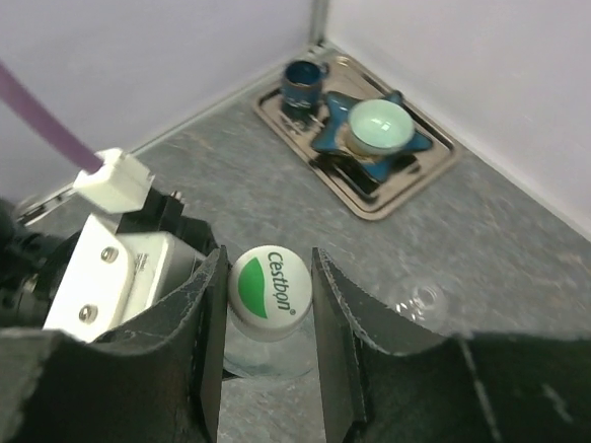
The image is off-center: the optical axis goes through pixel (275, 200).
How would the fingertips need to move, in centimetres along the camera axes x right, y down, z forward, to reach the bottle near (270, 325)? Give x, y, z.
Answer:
(0.0, 2.3, -1.0)
